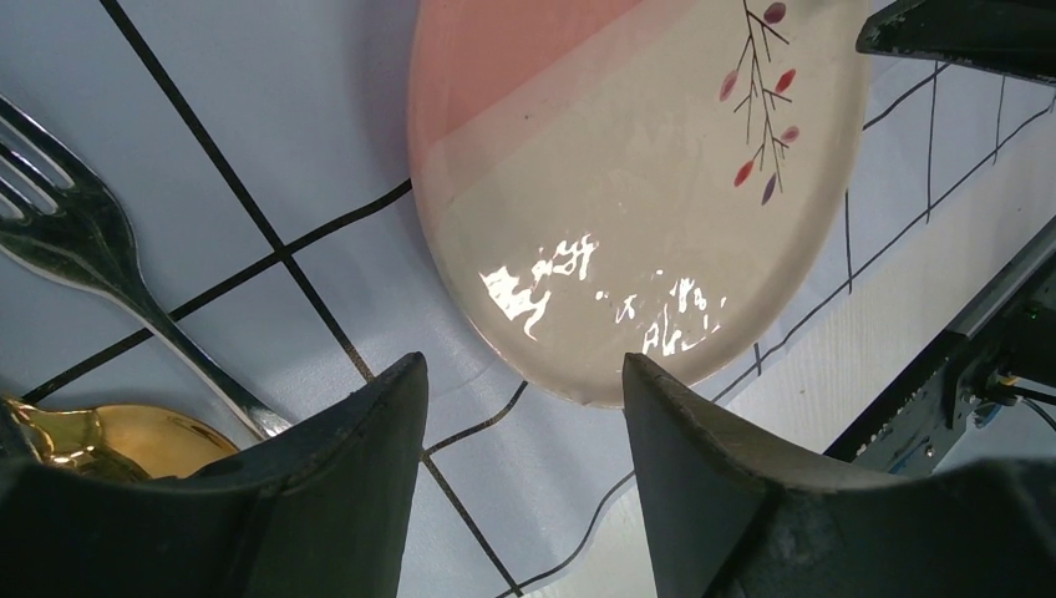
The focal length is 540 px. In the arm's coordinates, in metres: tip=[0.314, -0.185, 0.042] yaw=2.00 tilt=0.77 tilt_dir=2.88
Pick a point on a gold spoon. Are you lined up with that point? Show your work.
Gold spoon: pixel (122, 442)
Going straight down, the gripper lands at: (479, 333)
Offset right in the image ≈ -0.096 m
Offset up in the image ≈ -0.008 m
Image right, in the arm's axes = (cos(yaw), sin(yaw)) = (cos(2.00), sin(2.00)) = (-0.416, 0.909)
Image up, in the arm's axes = (-sin(yaw), cos(yaw)) = (-0.909, -0.416)
Move = offset right × image right + offset up × image up = -0.096 × (-0.416, 0.909) + (-0.008) × (-0.909, -0.416) = (0.047, -0.084) m
Goal = tip + move = (0.314, -0.185) + (0.047, -0.084) = (0.361, -0.269) m
Length of the move = √(0.047² + (-0.084)²) = 0.096 m
Lined up (within 0.02 m)? 0.096 ≥ 0.02, so no
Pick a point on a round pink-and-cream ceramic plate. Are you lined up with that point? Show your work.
Round pink-and-cream ceramic plate: pixel (635, 127)
Going straight down, the gripper lands at: (479, 333)
Offset right in the image ≈ 0.060 m
Offset up in the image ≈ 0.062 m
Image right, in the arm's axes = (cos(yaw), sin(yaw)) = (cos(2.00), sin(2.00)) = (-0.416, 0.909)
Image up, in the arm's axes = (-sin(yaw), cos(yaw)) = (-0.909, -0.416)
Move = offset right × image right + offset up × image up = 0.060 × (-0.416, 0.909) + 0.062 × (-0.909, -0.416) = (-0.081, 0.029) m
Goal = tip + move = (0.314, -0.185) + (-0.081, 0.029) = (0.233, -0.156) m
Length of the move = √((-0.081)² + 0.029²) = 0.086 m
Lined up (within 0.02 m)? 0.086 ≥ 0.02, so no
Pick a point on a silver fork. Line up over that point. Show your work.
Silver fork: pixel (71, 242)
Going straight down, the gripper lands at: (479, 333)
Offset right in the image ≈ -0.095 m
Offset up in the image ≈ 0.041 m
Image right, in the arm's axes = (cos(yaw), sin(yaw)) = (cos(2.00), sin(2.00)) = (-0.416, 0.909)
Image up, in the arm's axes = (-sin(yaw), cos(yaw)) = (-0.909, -0.416)
Move = offset right × image right + offset up × image up = -0.095 × (-0.416, 0.909) + 0.041 × (-0.909, -0.416) = (0.002, -0.103) m
Goal = tip + move = (0.314, -0.185) + (0.002, -0.103) = (0.316, -0.288) m
Length of the move = √(0.002² + (-0.103)²) = 0.103 m
Already lined up (within 0.02 m)? 0.103 ≥ 0.02, so no
